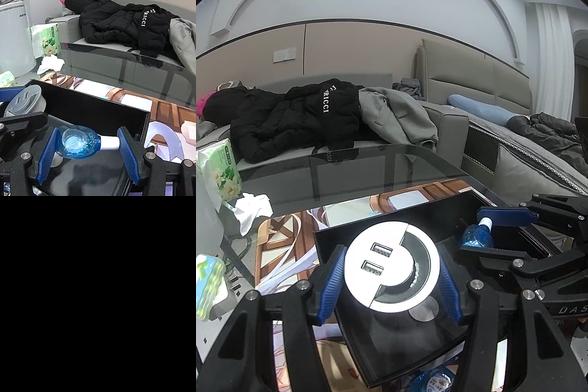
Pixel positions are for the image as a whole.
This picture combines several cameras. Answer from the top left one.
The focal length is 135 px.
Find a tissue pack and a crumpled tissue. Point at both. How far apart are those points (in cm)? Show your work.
Tissue pack: pixel (50, 39), depth ~ 42.1 cm
Crumpled tissue: pixel (50, 65), depth ~ 38.0 cm
Offset in the image plane ~ 10.8 cm
Depth offset = 42.1 - 38.0 = 4.1 cm
Distance = sqrt(offset in the image plane**2 + depth offset**2) = sqrt(10.8**2 + 4.1**2) = 11.6 cm
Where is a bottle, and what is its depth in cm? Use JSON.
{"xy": [81, 143], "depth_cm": 10.7}
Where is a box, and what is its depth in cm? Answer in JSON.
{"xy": [94, 107], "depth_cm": 17.0}
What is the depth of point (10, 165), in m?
0.07
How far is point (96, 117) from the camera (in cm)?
17.9
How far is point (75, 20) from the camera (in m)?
0.83
